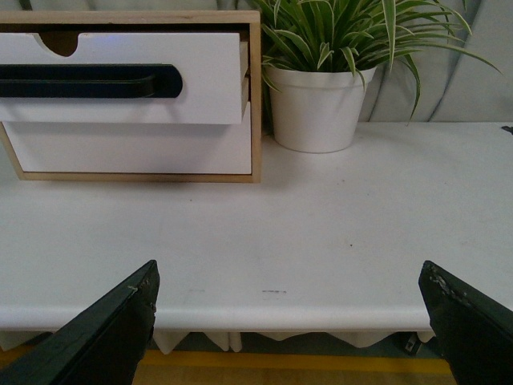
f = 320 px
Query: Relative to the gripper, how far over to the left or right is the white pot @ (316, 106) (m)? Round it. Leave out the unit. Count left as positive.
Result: -0.08
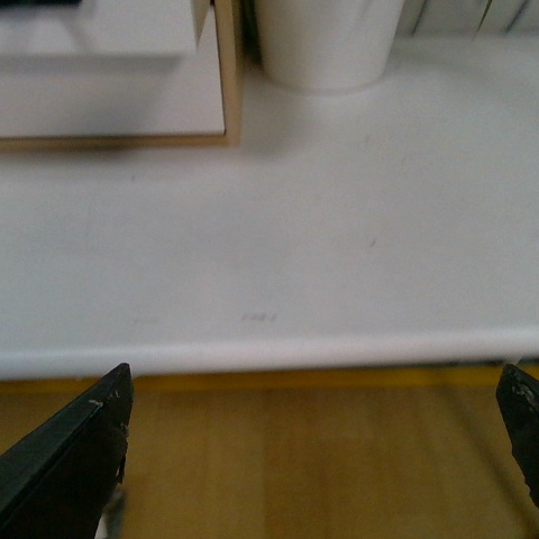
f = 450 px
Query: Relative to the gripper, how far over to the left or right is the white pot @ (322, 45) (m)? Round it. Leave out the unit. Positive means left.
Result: -0.04
